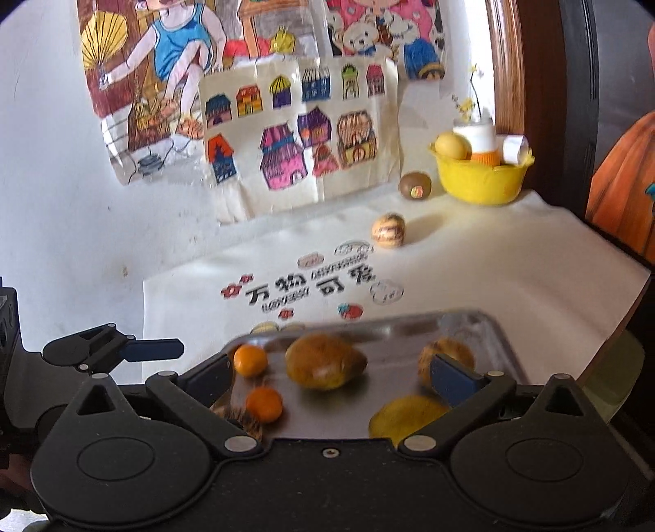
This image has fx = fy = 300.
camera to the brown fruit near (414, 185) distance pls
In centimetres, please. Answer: 54.7
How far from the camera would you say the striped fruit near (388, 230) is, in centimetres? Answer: 42.8
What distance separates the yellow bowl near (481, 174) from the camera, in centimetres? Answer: 45.2
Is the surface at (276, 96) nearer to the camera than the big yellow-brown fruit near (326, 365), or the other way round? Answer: big yellow-brown fruit near (326, 365)
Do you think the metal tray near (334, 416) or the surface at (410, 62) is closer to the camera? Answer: metal tray near (334, 416)
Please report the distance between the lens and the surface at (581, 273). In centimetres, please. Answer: 33.8
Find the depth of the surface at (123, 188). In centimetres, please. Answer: 39.8
